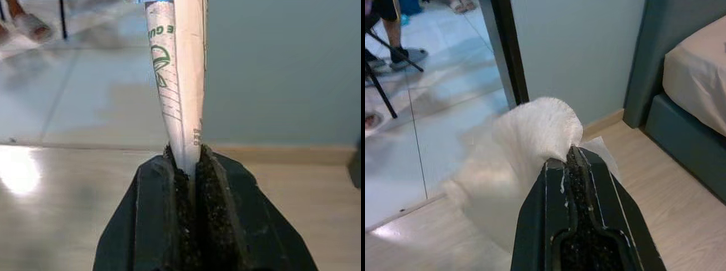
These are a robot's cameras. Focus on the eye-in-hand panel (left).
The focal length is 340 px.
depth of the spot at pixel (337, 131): 848 millimeters
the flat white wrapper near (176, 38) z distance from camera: 93 millimeters
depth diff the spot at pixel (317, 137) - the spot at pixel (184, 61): 771 millimeters
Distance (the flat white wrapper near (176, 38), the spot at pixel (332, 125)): 821 millimeters
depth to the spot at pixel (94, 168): 990 millimeters
